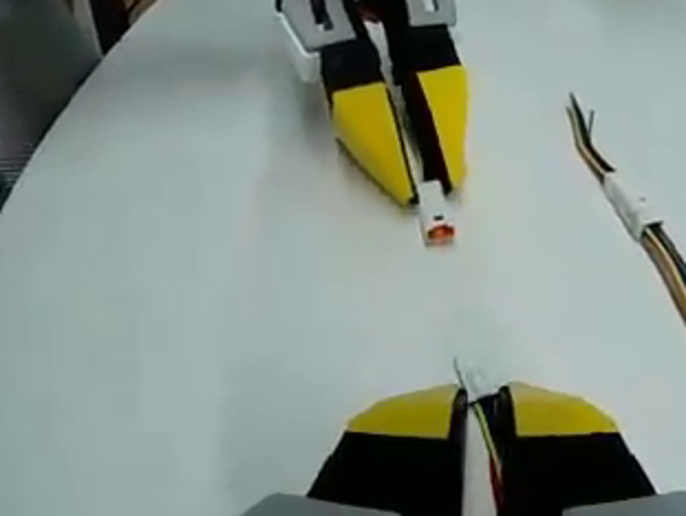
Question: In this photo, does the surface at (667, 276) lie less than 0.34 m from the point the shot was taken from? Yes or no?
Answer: yes

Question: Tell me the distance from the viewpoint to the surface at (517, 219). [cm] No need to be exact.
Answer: Its depth is about 17 cm.

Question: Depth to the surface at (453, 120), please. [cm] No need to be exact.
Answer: The surface at (453, 120) sits about 17 cm away.

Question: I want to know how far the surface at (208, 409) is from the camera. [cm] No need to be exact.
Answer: The depth is 14 cm.

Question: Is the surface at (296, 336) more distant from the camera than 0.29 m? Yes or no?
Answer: no

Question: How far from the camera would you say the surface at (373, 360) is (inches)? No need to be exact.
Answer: It's 6 in away.

